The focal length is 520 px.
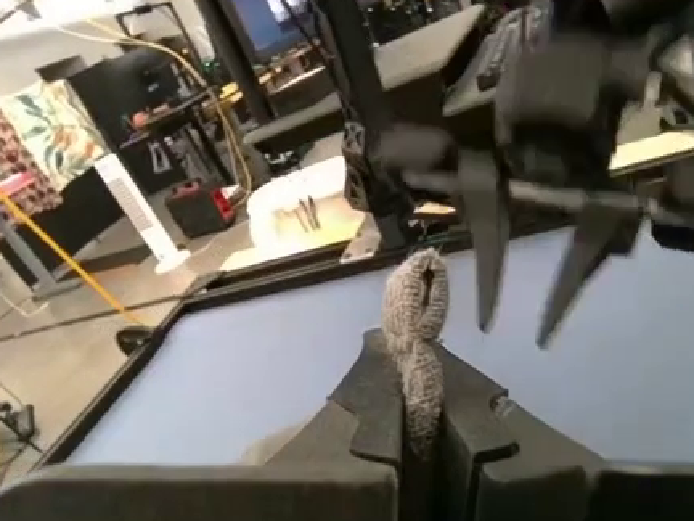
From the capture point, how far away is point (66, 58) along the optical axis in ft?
15.85

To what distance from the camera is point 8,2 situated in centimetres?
470.5

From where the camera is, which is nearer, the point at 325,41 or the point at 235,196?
the point at 325,41

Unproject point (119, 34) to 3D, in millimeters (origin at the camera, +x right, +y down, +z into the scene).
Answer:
(-2082, -2069, 4836)

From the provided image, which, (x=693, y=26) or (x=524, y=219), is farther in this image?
(x=524, y=219)

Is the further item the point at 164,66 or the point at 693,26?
the point at 164,66

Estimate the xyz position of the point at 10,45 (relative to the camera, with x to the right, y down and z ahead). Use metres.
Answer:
(-3.010, -1.919, 4.728)

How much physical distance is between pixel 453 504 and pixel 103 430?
2.132 feet

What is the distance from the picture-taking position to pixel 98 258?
484.2 cm

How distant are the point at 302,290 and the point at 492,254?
0.47m

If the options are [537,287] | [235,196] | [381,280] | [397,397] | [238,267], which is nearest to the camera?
[397,397]

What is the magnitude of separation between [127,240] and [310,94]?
13.809 ft

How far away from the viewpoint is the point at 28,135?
4684 mm

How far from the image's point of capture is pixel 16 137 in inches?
182.71

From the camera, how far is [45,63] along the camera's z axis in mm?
4808

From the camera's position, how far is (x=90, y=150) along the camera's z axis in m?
4.91

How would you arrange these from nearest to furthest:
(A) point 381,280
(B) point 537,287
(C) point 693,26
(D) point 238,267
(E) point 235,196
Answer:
(C) point 693,26 < (B) point 537,287 < (A) point 381,280 < (D) point 238,267 < (E) point 235,196

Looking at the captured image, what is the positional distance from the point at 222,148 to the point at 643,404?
4535 millimetres

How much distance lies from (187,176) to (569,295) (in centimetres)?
470.3

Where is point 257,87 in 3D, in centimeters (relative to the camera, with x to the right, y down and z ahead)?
(-18.3, -35.5, 108.3)

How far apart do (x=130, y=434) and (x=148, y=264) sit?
4087 mm

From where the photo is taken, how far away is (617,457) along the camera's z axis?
311 mm

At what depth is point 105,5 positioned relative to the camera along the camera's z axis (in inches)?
188.59
